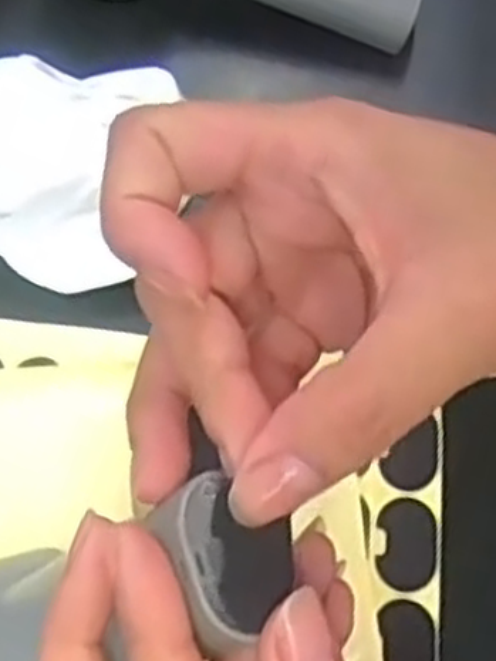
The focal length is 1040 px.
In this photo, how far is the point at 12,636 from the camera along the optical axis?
11.34 inches

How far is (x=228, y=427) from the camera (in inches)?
8.25

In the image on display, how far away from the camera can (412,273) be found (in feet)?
0.662

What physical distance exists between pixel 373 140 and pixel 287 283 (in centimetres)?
4.7

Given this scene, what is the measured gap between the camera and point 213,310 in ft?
0.706

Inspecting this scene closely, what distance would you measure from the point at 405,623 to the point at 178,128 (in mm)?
204

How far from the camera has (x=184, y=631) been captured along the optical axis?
0.199 metres

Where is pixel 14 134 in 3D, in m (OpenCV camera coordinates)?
(-0.092, -0.077, 0.399)

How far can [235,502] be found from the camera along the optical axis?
0.202 meters

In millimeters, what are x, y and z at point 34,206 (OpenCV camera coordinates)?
(-82, -47, 390)

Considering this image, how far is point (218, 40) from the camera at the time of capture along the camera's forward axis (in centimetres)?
44.1

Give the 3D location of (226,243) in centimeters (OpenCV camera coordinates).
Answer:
(-0.5, -1.9, 22.1)

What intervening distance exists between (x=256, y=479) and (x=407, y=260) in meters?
0.051

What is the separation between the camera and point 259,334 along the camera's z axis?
248 mm

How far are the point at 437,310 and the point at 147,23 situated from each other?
0.934 feet

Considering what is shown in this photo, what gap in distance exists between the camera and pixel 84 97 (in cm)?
40.8

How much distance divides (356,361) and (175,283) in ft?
0.125

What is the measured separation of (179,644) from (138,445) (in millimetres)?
43
